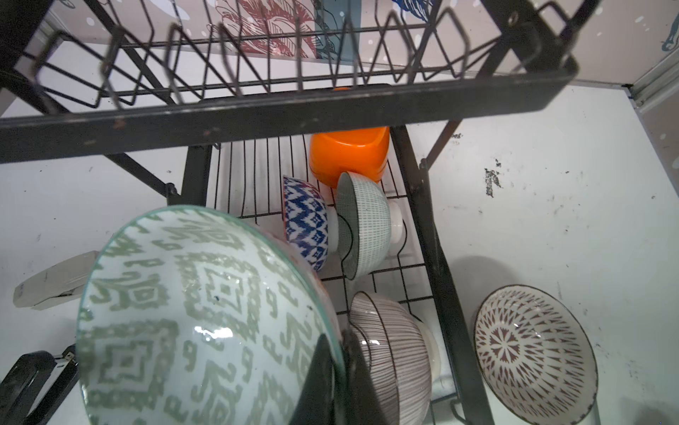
Q: Estimate the camera's range to pixel column 458, row 160. I need it in cm. Leave out the unit.
A: 38.4
Q: Compute the depth of pixel column 319, row 220 in camera coordinates. I need it in cm. Leave out the unit.
A: 22.7
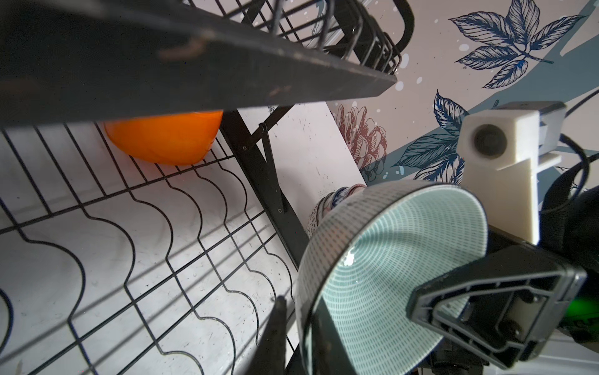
Q: Estimate the camera's range to pixel column 452, row 208. I need it in cm. Leave out the unit.
A: 11.2
Q: Compute the depth of pixel column 162, row 268 in camera coordinates. I need it in cm. Leave out the unit.
A: 19.9
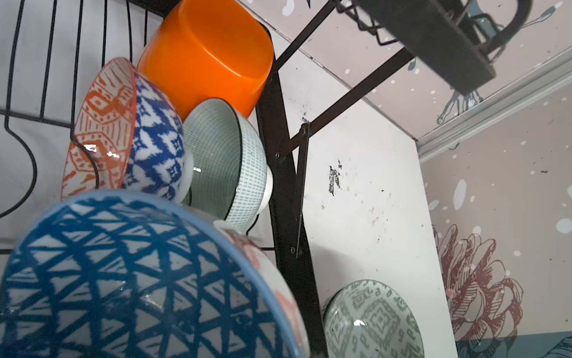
Q: Estimate the camera's range to pixel column 498, row 293. I need it in cm. Leave out the unit.
A: 52.2
Q: Compute the depth of pixel column 202, row 343 in camera coordinates. I need it in cm. Leave out the unit.
A: 12.5
